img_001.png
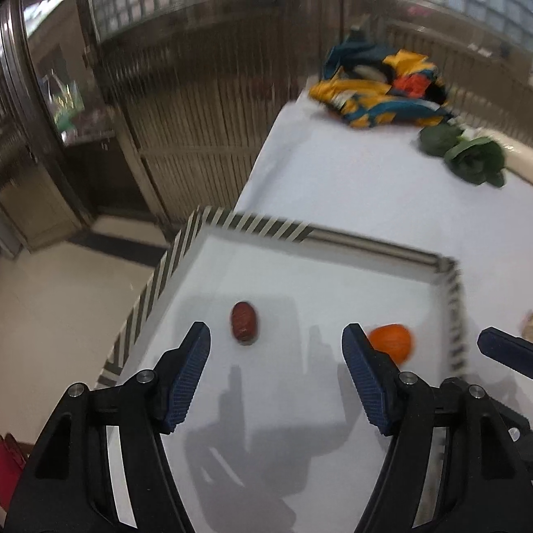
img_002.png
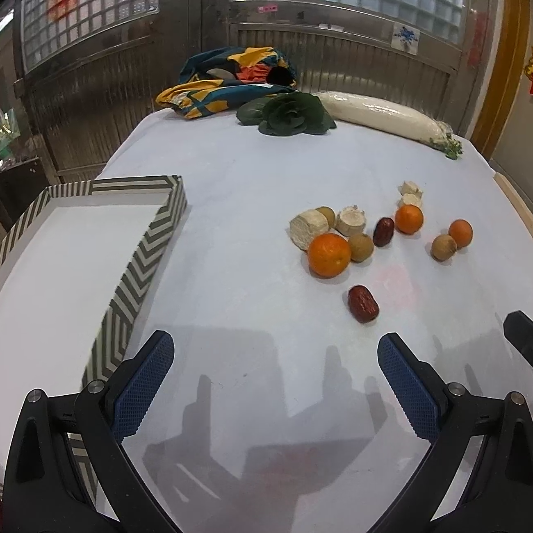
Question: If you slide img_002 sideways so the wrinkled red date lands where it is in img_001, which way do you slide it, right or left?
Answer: left

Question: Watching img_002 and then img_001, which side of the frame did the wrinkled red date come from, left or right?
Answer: right

